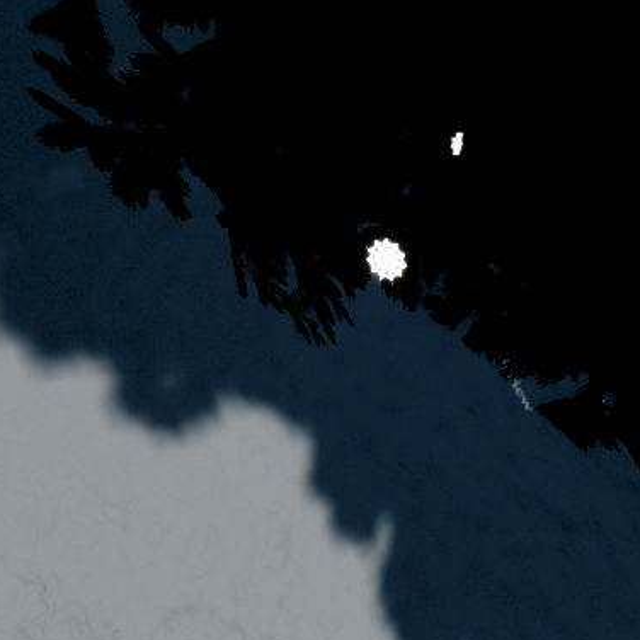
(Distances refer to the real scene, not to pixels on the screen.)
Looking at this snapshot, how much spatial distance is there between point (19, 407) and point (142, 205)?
1.33m

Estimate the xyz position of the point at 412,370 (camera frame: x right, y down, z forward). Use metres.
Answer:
(0.67, 0.39, 4.12)

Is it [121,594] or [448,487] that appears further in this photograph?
[448,487]

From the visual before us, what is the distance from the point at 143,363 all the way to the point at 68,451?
0.62 meters

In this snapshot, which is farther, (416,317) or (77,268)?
(416,317)

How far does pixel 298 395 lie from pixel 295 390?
4 cm

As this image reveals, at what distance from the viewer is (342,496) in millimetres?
3248

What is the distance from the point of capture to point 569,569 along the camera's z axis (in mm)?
4211

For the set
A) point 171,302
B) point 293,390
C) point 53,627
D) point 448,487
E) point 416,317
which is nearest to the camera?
point 53,627

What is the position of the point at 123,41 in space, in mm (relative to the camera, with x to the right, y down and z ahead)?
(-1358, -1876, 3809)

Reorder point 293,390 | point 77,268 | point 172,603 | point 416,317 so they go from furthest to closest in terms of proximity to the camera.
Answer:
point 416,317, point 293,390, point 77,268, point 172,603

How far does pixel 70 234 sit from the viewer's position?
2.92 m

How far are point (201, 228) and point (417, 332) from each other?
185 cm

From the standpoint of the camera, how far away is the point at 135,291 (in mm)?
2995

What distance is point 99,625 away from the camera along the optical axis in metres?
2.16

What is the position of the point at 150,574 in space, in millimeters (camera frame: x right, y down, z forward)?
(-803, 1207, 2395)

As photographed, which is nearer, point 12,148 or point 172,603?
point 172,603

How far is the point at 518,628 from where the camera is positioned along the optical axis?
362cm

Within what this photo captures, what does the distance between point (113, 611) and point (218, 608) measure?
52cm

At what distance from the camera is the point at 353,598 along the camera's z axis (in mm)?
2984

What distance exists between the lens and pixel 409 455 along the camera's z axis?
3.72 meters

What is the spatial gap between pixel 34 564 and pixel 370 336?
2610 millimetres

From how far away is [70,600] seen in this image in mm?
2134
